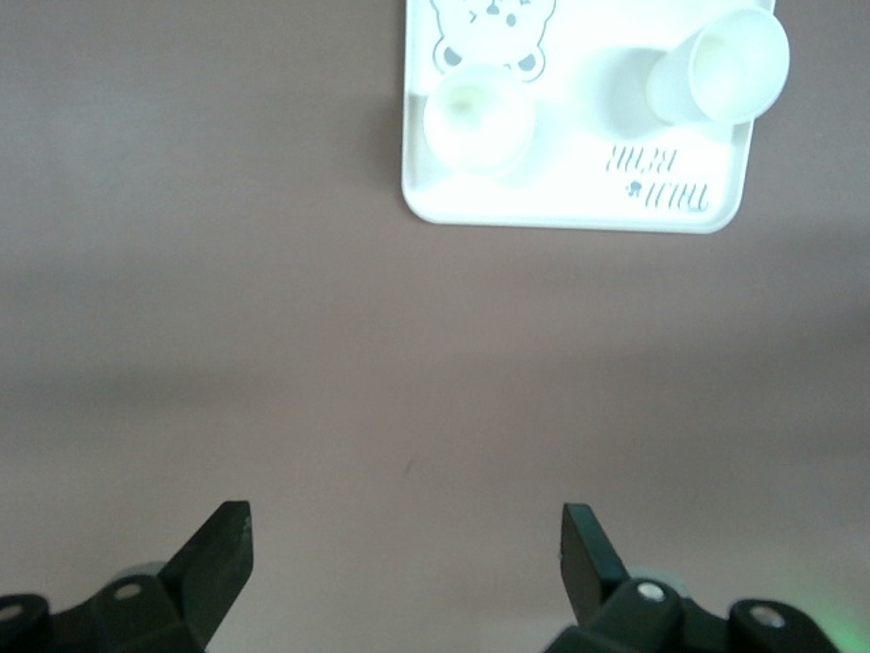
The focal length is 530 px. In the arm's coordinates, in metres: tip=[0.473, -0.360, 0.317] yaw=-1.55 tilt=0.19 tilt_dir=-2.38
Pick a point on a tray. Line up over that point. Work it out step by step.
Tray: pixel (572, 204)
Spot straight below the gripper: (382, 324)
Gap right in the image ≈ 0.173 m
Gap up in the image ≈ 0.102 m
Image right, in the arm's axes = (cos(yaw), sin(yaw)) = (cos(-1.55), sin(-1.55)) = (0.021, -1.000)
Image up, in the arm's axes = (-sin(yaw), cos(yaw)) = (1.000, 0.021)
Move = gap right × image right + gap up × image up = 0.173 × (0.021, -1.000) + 0.102 × (1.000, 0.021) = (0.106, -0.171) m
Target = tip + move = (0.473, -0.360) + (0.106, -0.171) = (0.579, -0.531) m
Distance to move = √(0.106² + (-0.171)²) = 0.201 m
Lined up before moving (within 0.02 m)? 0.201 ≥ 0.02, so no
